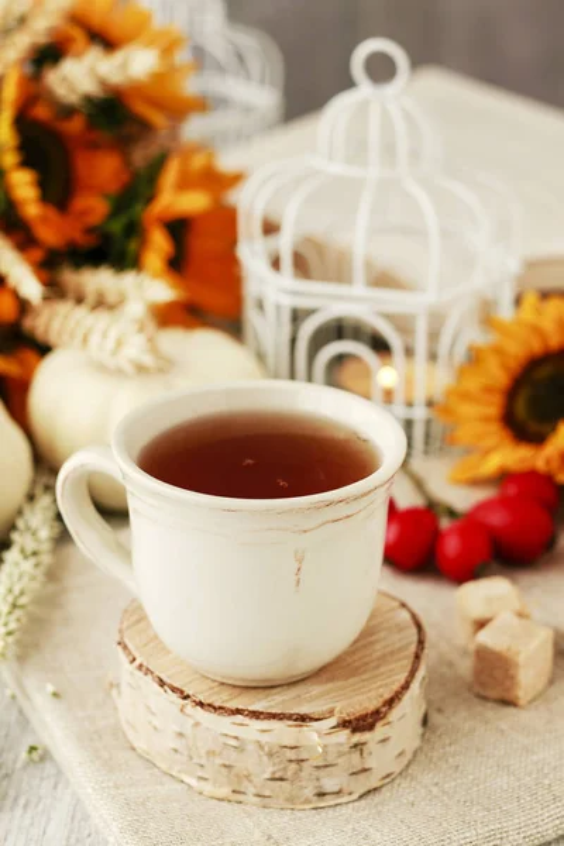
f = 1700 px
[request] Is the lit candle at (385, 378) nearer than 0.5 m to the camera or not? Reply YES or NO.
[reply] NO
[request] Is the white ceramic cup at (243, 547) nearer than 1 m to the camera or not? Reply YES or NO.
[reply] YES
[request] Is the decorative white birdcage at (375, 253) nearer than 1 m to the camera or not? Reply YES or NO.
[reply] YES
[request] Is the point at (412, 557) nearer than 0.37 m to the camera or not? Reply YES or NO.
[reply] NO
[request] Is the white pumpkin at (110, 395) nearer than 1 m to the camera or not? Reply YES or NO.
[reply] YES
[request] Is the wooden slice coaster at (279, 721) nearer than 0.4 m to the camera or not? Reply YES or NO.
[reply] NO
